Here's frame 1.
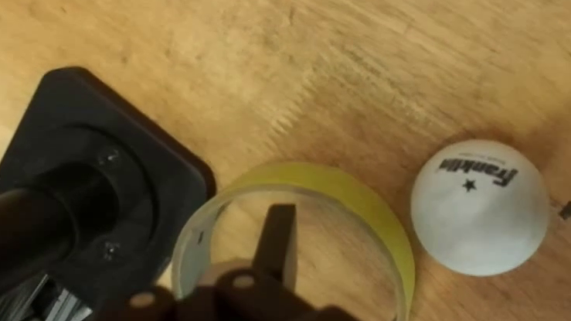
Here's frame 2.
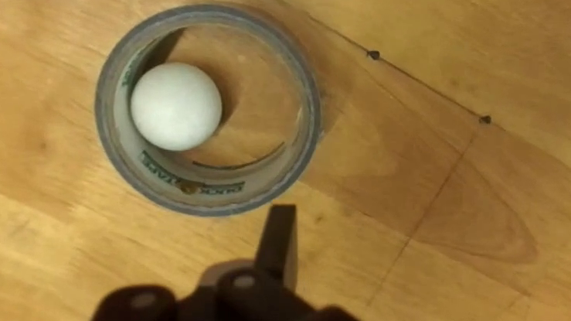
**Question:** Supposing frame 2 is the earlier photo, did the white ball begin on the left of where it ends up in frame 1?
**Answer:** Yes.

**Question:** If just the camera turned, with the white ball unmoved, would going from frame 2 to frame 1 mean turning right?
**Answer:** No.

